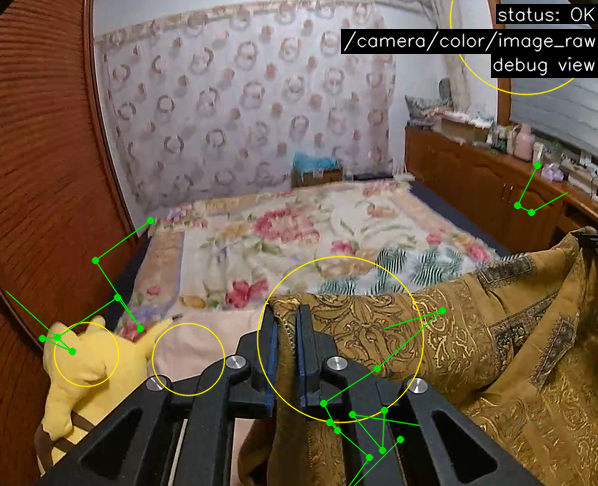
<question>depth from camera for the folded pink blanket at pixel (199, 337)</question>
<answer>9.9 inches.</answer>
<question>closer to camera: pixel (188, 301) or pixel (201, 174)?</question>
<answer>Pixel (188, 301).</answer>
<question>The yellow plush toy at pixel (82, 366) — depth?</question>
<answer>10.7 inches.</answer>
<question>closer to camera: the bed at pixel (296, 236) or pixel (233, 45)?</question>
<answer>The bed at pixel (296, 236).</answer>
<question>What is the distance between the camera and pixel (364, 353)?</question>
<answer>5.4 inches.</answer>
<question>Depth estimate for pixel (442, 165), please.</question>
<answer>67.5 inches.</answer>
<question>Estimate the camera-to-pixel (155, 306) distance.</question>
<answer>24.4 inches.</answer>
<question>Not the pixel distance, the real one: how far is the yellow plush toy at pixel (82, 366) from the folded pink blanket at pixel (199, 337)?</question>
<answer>10.3 inches.</answer>
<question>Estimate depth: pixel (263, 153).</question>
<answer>74.5 inches.</answer>
